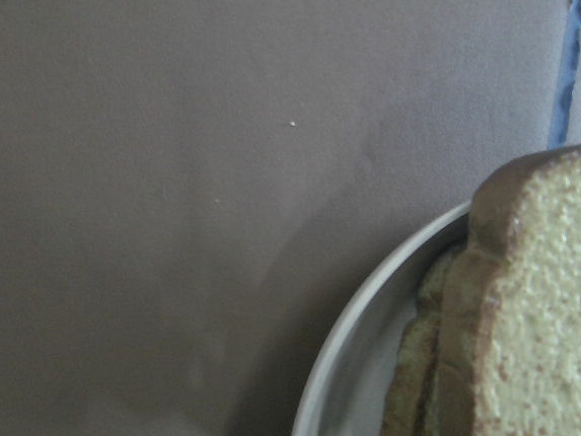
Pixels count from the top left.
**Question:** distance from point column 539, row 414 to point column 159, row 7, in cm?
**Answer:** 15.8 centimetres

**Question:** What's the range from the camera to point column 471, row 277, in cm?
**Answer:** 13.4 centimetres

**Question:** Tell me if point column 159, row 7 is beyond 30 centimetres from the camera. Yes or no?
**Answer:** no

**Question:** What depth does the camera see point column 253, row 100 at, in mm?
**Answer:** 152 millimetres

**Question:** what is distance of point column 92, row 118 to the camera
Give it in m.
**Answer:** 0.135 metres

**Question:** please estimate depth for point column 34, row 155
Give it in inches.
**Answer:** 5.1 inches

